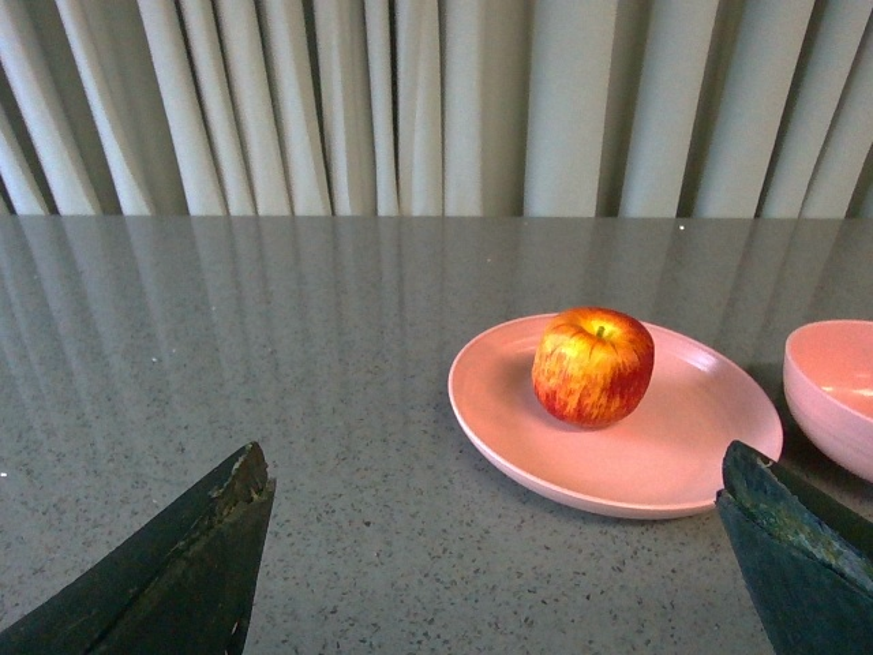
To grasp the apple, what opening width is needed? Answer: About 66mm.
Straight-line distance, the bowl at x=828, y=354 to the plate at x=652, y=464? Answer: About 156mm.
distance camera the bowl Answer: About 358mm.
